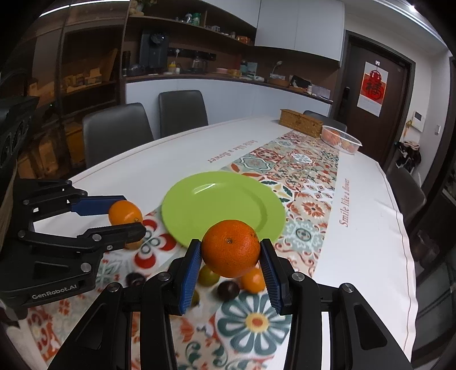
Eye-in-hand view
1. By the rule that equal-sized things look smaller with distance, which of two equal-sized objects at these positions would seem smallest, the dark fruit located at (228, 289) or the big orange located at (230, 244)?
the dark fruit
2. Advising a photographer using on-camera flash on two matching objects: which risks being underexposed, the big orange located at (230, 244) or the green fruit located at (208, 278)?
the green fruit
